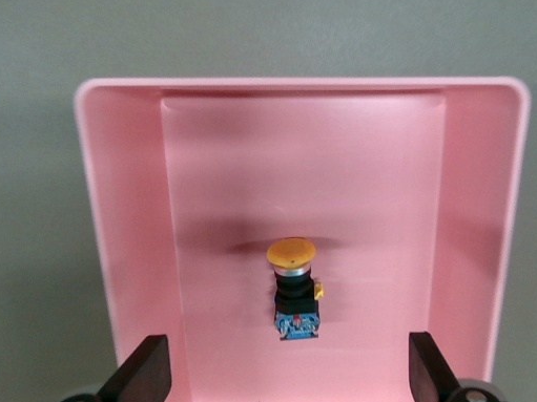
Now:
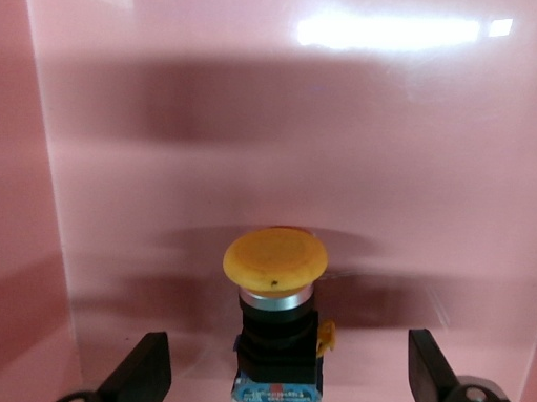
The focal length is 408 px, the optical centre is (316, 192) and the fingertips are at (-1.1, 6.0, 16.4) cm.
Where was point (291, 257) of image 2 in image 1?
[298, 250]
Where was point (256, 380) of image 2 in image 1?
[286, 314]
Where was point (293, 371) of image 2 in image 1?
[304, 306]
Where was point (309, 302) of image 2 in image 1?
[309, 271]
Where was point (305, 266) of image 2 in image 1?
[305, 253]
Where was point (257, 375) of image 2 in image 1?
[286, 311]
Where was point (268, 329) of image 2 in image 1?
[290, 286]
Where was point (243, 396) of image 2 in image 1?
[280, 323]
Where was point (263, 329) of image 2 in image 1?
[287, 287]
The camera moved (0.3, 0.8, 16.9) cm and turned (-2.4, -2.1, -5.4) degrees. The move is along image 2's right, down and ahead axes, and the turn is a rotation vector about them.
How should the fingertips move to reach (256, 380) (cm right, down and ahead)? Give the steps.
In image 1: (286, 314)
Lens distortion: small
Without the rotation = (286, 314) rotated by (2.4, 2.1, 5.4) degrees = (291, 293)
Shift in y = 293 − 380 = -87 px
Pixels from centre = 293 − 192 = 101 px
Depth = (focal length × move down − pixels from centre × move ahead) ÷ shift = (408 × 0.8 − 101 × 16.9) ÷ (-87) = (326.4 − 1706.9) ÷ (-87) = -1380.5 ÷ (-87) = 15.9 cm
Right of the camera = (x − centre x) × depth ÷ focal length = (256 − 316) × 15.9 ÷ 408 = -2.3 cm
Down from the camera = (y − centre y) × depth ÷ focal length = (380 − 192) × 15.9 ÷ 408 = 7.3 cm
Offset = (right, down, depth) − fingertips = (-2.3, 7.3, 15.9) − (-1.1, 6.0, 16.4) = (-1.2, 1.3, -0.5) cm
Would closing now pinch that exact spot? maybe
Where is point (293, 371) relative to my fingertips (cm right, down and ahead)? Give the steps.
In image 1: (304, 306)
Lens distortion: small
Without the rotation = (304, 306) rotated by (2.4, 2.1, 5.4) degrees = (309, 287)
Shift in y = 287 − 371 = -84 px
Pixels from centre = 287 − 192 = 95 px
Depth = (focal length × move down − pixels from centre × move ahead) ÷ shift = (408 × 0.8 − 95 × 16.9) ÷ (-84) = (326.4 − 1605.5) ÷ (-84) = -1279.1 ÷ (-84) = 15.2 cm
Right of the camera = (x − centre x) × depth ÷ focal length = (293 − 316) × 15.2 ÷ 408 = -0.9 cm
Down from the camera = (y − centre y) × depth ÷ focal length = (371 − 192) × 15.2 ÷ 408 = 6.7 cm
Offset = (right, down, depth) − fingertips = (-0.9, 6.7, 15.2) − (-1.1, 6.0, 16.4) = (0.2, 0.7, -1.2) cm
Would closing now pinch that exact spot? yes
